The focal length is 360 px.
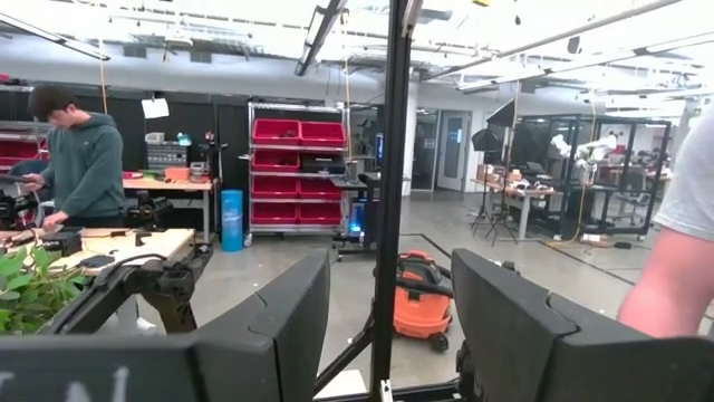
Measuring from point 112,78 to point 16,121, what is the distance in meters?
1.970

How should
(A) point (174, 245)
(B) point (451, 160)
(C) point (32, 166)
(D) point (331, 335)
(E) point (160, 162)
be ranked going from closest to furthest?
1. (A) point (174, 245)
2. (D) point (331, 335)
3. (C) point (32, 166)
4. (E) point (160, 162)
5. (B) point (451, 160)

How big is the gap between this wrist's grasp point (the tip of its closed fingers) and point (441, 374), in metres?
2.731

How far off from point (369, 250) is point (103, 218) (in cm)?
329.5

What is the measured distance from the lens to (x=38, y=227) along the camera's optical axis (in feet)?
8.398

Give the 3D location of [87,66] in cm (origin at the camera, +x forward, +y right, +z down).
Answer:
(551.9, -421.0, -214.0)

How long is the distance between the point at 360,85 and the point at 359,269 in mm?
3153

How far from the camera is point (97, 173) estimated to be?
2385 mm

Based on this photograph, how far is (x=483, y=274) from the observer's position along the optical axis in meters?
0.085

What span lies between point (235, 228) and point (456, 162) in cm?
386.2

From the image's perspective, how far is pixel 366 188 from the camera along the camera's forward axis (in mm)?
5200

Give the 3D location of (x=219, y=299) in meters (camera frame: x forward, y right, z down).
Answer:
(3.534, -1.381, 0.931)

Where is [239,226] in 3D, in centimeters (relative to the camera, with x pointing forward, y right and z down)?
(505.0, -168.7, 29.6)

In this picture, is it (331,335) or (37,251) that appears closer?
(37,251)

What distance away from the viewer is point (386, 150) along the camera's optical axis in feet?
2.335

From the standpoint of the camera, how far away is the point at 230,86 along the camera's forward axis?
19.425 feet

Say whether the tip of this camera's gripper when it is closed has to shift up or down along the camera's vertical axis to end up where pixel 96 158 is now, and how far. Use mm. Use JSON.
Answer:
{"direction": "up", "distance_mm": 339}

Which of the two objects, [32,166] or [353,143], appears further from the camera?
[353,143]

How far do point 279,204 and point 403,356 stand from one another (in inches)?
137.31

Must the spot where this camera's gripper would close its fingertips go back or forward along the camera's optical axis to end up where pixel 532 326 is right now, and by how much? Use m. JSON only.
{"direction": "back", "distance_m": 0.045}

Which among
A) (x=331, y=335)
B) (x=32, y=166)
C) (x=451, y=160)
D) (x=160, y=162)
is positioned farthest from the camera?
(x=451, y=160)

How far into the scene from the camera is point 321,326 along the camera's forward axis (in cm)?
9.2

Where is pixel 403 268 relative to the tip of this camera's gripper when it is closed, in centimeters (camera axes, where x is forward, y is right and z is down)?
(295.2, 35.7, 51.9)

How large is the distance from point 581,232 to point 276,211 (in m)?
4.806

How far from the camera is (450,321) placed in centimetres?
293.7

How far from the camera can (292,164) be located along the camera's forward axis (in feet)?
18.345
